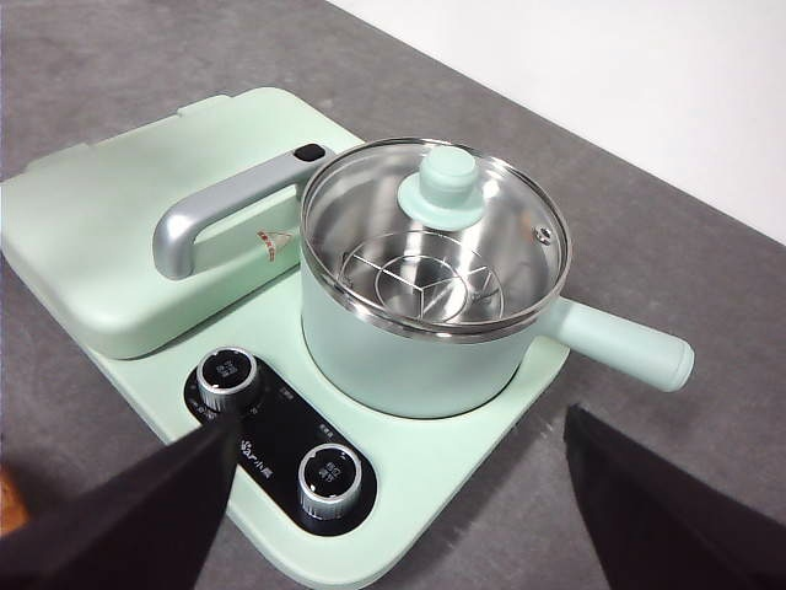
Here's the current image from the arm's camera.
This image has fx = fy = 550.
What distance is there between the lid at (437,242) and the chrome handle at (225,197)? Approx. 136 millimetres.
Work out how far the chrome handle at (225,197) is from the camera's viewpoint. Approx. 335 millimetres.
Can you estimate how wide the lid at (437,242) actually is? Approx. 149 millimetres.
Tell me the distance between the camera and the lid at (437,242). Approx. 364 millimetres.
